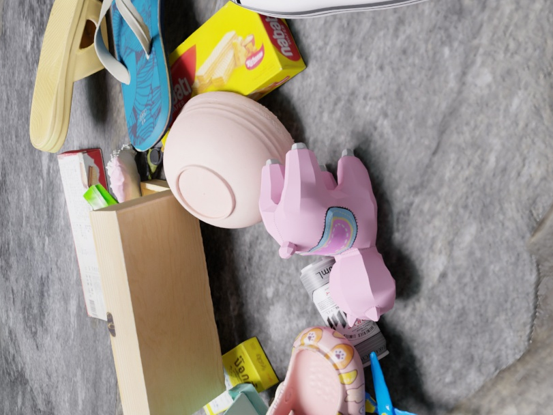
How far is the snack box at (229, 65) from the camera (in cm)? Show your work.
Opposite edges: (170, 78), (297, 46)
Physical size ≈ 14.1 cm
Size in pixels = sqrt((297 - 170)^2 + (78 - 46)^2) = 131 px
Focal length ≈ 630 px
Distance = focal length * physical size / size in pixels = 630 * 14.1 / 131 = 67.8 cm
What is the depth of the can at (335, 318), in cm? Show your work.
Opposite edges: (314, 262), (378, 360)
Physical size ≈ 11.4 cm
Size in pixels = sqrt((378 - 314)^2 + (360 - 262)^2) = 117 px
Distance = focal length * physical size / size in pixels = 630 * 11.4 / 117 = 61.4 cm
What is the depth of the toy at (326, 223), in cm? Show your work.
Opposite edges: (309, 149), (350, 325)
Physical size ≈ 16.2 cm
Size in pixels = sqrt((350 - 309)^2 + (325 - 149)^2) = 181 px
Distance = focal length * physical size / size in pixels = 630 * 16.2 / 181 = 56.4 cm
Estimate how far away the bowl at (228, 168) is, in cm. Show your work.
Opposite edges: (251, 99), (200, 220)
Physical size ≈ 13.5 cm
Size in pixels = sqrt((251 - 200)^2 + (220 - 99)^2) = 131 px
Distance = focal length * physical size / size in pixels = 630 * 13.5 / 131 = 64.9 cm
